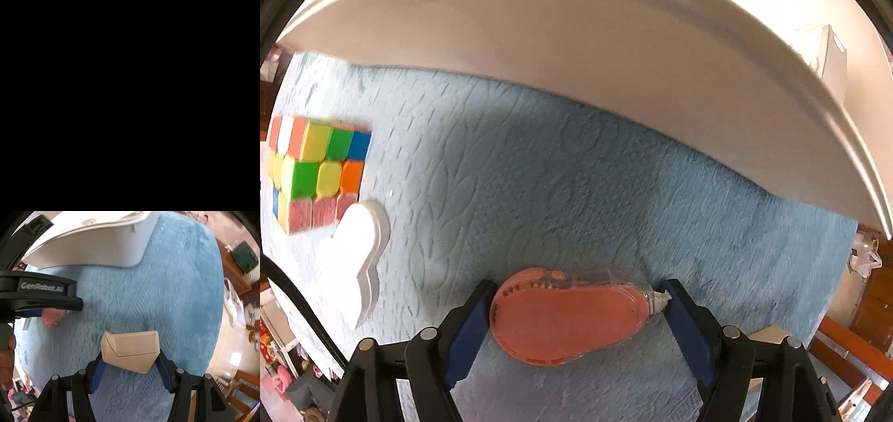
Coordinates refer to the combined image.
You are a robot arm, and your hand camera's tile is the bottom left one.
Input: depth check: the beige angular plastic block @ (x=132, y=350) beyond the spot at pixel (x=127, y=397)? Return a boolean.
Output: False
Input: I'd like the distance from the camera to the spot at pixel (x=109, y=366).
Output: I'd estimate 12.7cm.
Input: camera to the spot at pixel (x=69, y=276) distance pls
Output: That's 14.3cm.
